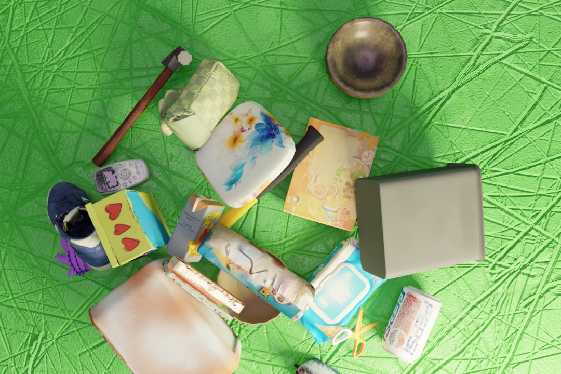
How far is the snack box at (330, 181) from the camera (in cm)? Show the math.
Edge pixels: (344, 126), (317, 222)
Physical span across the view ≈ 20.1 cm
Span in pixels = √((344 − 317)² + (222 − 126)²) = 100 px
Focal length ≈ 480 px
Distance = focal length × physical span / span in pixels = 480 × 20.1 / 100 = 96.5 cm
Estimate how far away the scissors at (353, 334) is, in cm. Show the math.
Edge pixels: (360, 308), (338, 344)
Physical span across the view ≈ 8.5 cm
Span in pixels = √((360 − 338)² + (344 − 308)²) = 42 px
Distance = focal length × physical span / span in pixels = 480 × 8.5 / 42 = 97.1 cm
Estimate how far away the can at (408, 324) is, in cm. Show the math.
Edge pixels: (424, 292), (396, 357)
Physical span across the view ≈ 14.2 cm
Span in pixels = √((424 − 396)² + (357 − 292)²) = 71 px
Distance = focal length × physical span / span in pixels = 480 × 14.2 / 71 = 96.0 cm
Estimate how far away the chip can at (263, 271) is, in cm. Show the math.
Edge pixels: (206, 234), (309, 306)
Physical span across the view ≈ 23.5 cm
Span in pixels = √((309 − 206)² + (306 − 234)²) = 126 px
Distance = focal length × physical span / span in pixels = 480 × 23.5 / 126 = 89.5 cm
